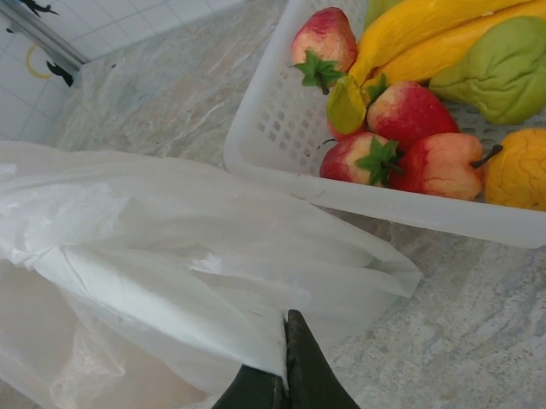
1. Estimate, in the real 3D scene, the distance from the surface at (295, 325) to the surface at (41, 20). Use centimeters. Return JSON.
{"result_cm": 94}
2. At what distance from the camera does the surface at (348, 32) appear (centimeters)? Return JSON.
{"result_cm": 26}
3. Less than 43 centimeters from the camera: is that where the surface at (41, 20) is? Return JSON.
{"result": false}
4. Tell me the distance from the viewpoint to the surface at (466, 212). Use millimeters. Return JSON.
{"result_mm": 156}
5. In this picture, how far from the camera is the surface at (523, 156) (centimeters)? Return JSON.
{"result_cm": 19}
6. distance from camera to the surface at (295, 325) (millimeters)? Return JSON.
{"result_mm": 80}
